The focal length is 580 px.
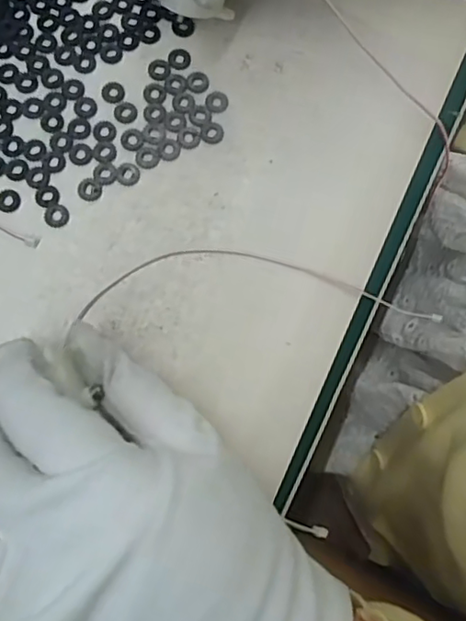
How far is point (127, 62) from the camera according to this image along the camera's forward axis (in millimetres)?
264

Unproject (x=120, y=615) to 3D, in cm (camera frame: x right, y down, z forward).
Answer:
(-3.4, 9.1, 18.4)

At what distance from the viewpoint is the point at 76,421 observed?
19.2 centimetres

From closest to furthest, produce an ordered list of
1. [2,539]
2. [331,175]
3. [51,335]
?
[2,539], [51,335], [331,175]

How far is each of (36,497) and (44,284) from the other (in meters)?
0.096

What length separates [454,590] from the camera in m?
0.359

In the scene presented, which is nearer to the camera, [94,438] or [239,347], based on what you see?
[94,438]

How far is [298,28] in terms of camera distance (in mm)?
275

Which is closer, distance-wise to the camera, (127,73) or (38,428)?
(38,428)

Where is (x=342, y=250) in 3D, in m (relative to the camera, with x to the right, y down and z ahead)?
(0.048, -0.027, 0.261)

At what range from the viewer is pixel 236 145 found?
26.2cm

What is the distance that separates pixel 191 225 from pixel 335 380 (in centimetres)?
9.0

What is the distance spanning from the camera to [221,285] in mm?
252

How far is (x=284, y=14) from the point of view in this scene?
0.903 feet

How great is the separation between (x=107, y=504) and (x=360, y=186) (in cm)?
17.3

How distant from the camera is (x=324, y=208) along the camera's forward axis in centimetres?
26.4

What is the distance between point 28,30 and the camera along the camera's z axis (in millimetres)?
261

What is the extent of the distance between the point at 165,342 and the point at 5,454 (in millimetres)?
78

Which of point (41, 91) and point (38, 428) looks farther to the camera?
point (41, 91)

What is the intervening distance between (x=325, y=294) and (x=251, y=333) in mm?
37

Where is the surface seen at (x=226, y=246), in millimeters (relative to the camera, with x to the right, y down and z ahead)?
(-3, -29, 254)

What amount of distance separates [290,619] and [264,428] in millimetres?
68

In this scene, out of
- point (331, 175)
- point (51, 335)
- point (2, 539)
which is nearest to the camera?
point (2, 539)
